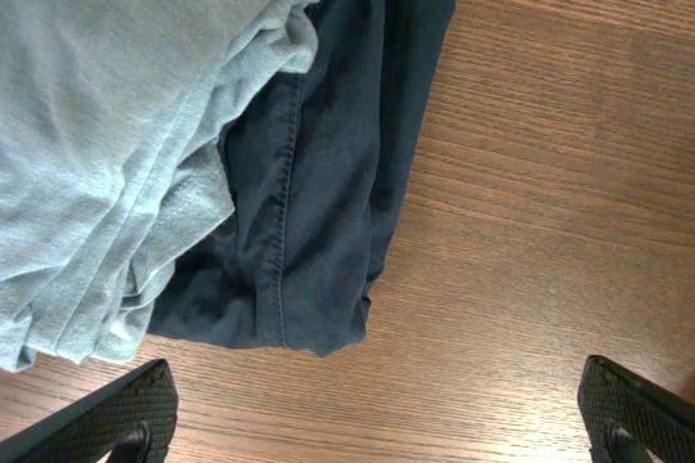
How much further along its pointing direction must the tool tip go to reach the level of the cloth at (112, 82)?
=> Close to 2.2 in.
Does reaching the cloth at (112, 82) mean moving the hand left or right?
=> From what I can see, left.
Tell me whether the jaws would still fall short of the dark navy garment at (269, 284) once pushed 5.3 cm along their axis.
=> yes
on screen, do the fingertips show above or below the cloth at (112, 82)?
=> The fingertips appear below the cloth at (112, 82) in the picture.
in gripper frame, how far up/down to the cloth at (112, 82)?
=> Shift 2.3 in up.
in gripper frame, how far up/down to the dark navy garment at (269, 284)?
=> It's 1.1 in down in the gripper's frame.
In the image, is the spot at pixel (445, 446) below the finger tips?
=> Yes.
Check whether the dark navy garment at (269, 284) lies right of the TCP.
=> no
